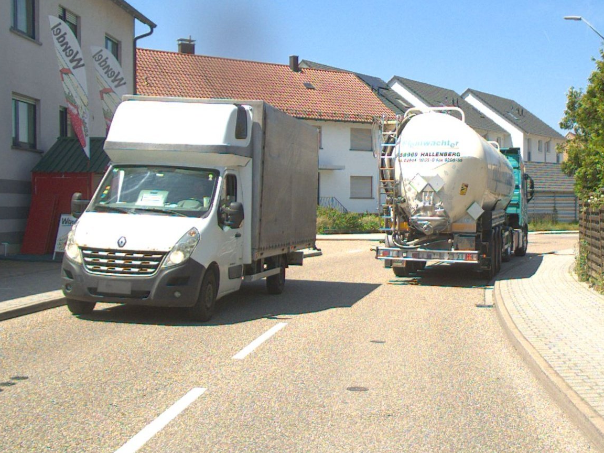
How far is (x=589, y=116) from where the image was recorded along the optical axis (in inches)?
712

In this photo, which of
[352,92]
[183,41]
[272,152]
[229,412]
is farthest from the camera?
[352,92]

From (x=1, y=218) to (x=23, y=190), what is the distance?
1.38 meters

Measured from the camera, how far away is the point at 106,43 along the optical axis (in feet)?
94.6

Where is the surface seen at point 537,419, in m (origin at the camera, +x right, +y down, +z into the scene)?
(1.81, 1.42, 6.40)

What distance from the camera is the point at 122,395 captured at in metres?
7.37

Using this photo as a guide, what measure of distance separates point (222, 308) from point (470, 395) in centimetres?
587

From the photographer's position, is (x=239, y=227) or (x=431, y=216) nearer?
(x=239, y=227)

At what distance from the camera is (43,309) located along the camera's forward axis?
1237 cm

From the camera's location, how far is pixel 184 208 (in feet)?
41.7

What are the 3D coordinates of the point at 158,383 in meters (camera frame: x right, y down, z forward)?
(-1.30, 1.35, 7.86)

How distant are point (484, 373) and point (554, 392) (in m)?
1.05

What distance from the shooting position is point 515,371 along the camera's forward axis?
8.51m

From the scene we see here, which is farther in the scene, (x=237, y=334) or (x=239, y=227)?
(x=239, y=227)

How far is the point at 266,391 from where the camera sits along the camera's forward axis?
24.6 feet

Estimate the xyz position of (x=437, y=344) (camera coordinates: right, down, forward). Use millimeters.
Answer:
(1646, 1373, 10213)

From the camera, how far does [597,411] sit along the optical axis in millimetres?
6218

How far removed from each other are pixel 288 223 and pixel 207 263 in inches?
148

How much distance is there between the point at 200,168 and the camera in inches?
511

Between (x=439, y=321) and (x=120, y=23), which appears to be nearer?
(x=439, y=321)

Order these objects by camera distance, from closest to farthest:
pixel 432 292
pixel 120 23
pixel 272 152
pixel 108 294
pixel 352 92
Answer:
pixel 108 294 → pixel 272 152 → pixel 432 292 → pixel 120 23 → pixel 352 92

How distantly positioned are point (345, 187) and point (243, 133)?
37.7 m

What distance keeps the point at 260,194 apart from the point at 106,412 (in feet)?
24.9
